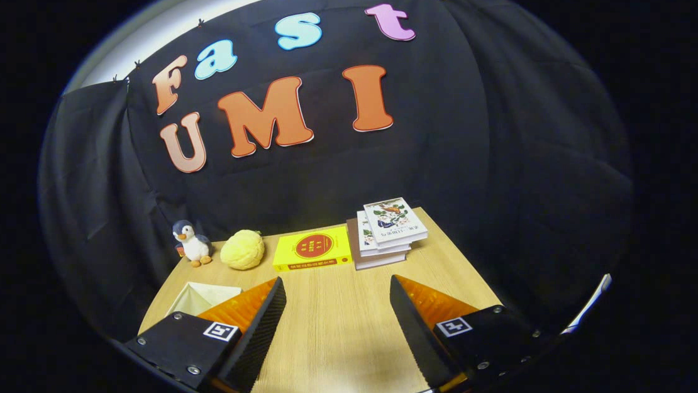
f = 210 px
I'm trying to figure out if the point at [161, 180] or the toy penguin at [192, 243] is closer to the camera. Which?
toy penguin at [192, 243]
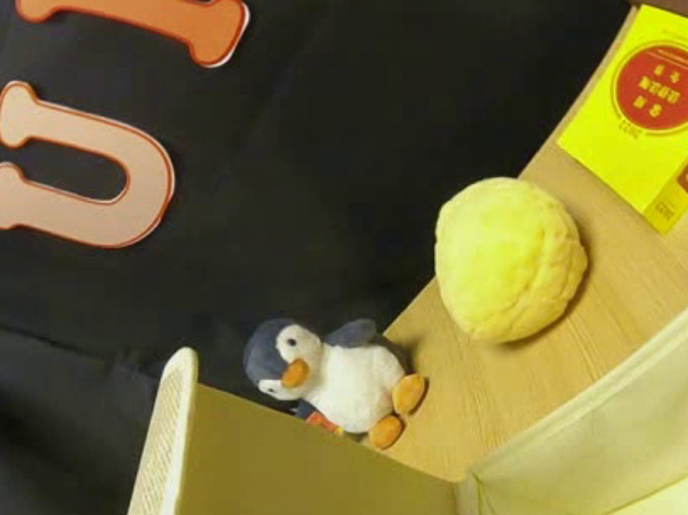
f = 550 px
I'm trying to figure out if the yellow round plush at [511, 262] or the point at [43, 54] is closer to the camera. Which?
yellow round plush at [511, 262]
